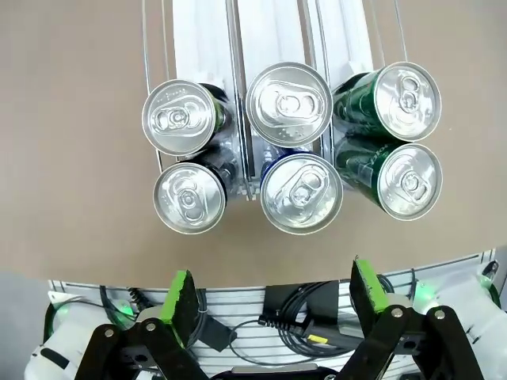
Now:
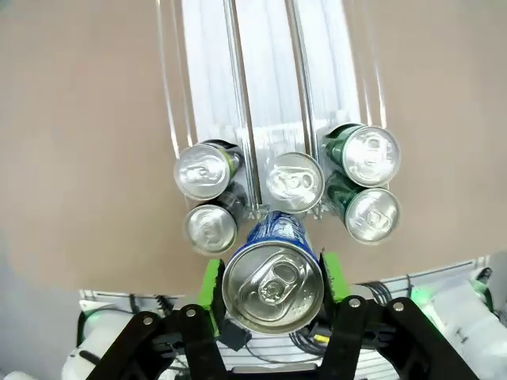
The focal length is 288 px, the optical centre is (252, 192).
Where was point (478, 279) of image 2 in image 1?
[484, 273]
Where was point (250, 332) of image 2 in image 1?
[236, 331]
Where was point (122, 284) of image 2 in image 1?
[87, 273]
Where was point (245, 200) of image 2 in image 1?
[235, 169]
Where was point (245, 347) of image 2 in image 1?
[229, 347]
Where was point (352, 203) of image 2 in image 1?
[384, 161]
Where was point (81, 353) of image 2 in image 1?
[43, 352]
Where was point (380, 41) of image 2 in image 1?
out of view
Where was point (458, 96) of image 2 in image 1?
[477, 66]
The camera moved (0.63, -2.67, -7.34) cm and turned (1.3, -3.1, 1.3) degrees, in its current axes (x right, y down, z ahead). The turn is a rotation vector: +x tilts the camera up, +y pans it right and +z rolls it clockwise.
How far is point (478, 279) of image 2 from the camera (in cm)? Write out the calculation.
Match in image 1: (484, 273)
Lens distortion: too large to triangulate
Estimated depth ≈ 52.2 cm
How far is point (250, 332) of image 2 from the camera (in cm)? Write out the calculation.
Match in image 1: (236, 331)
Lens distortion: too large to triangulate
Estimated depth ≈ 60.1 cm
